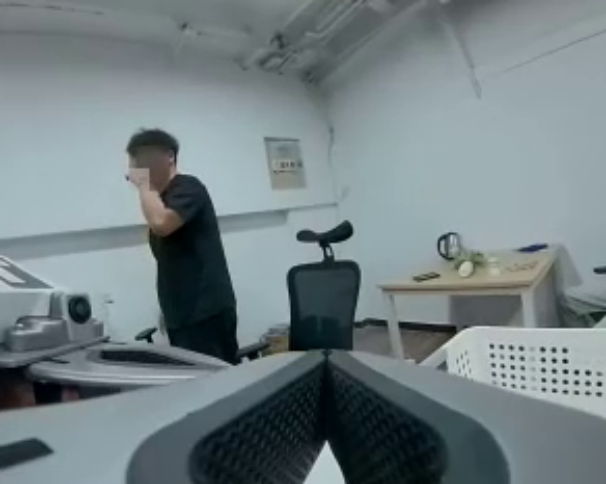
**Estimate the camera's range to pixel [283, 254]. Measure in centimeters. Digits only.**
318.0

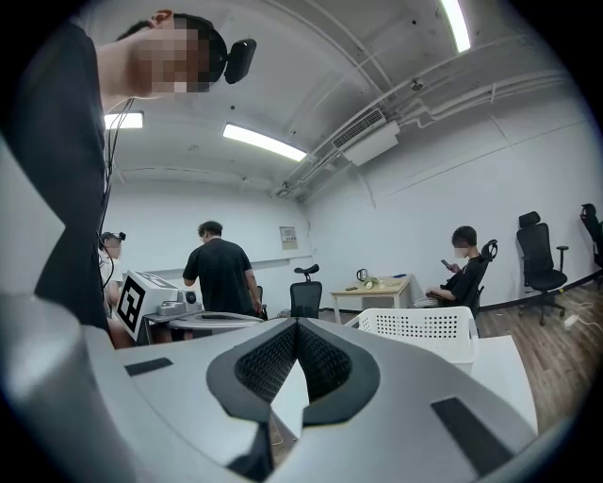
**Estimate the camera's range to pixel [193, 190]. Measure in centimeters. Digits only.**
222.1

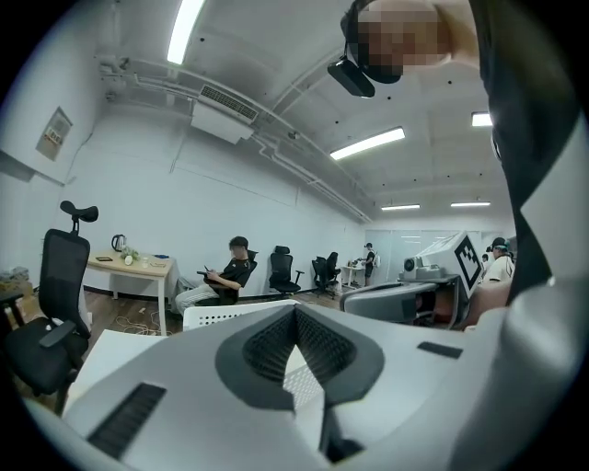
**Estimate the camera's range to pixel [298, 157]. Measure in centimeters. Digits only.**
305.2

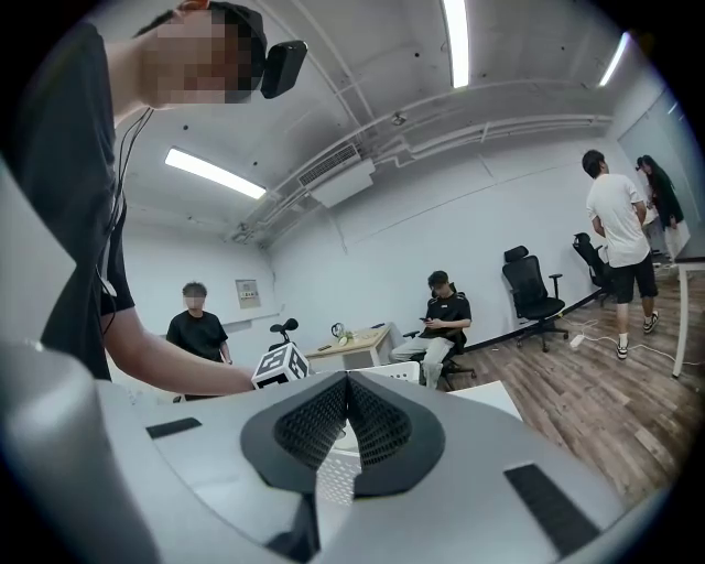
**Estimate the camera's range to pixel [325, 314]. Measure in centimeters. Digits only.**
298.7

